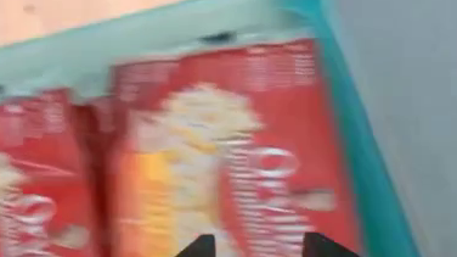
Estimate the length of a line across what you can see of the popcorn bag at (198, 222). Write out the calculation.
Physical span ≈ 10.3 cm
Endpoints: (114, 231), (353, 207)
Span in the image = √((353 - 114)² + (231 - 207)²) = 240 px
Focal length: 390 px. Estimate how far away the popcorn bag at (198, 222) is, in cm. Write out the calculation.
Depth = focal length · physical span / span in the image = 390 · 10.3 / 240 = 16.7 cm
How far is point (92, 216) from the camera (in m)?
0.180
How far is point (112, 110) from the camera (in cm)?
18.6
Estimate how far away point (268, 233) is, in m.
0.164
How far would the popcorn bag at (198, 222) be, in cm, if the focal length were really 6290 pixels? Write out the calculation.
Depth = focal length · physical span / span in the image = 6290 · 10.3 / 240 = 269.9 cm
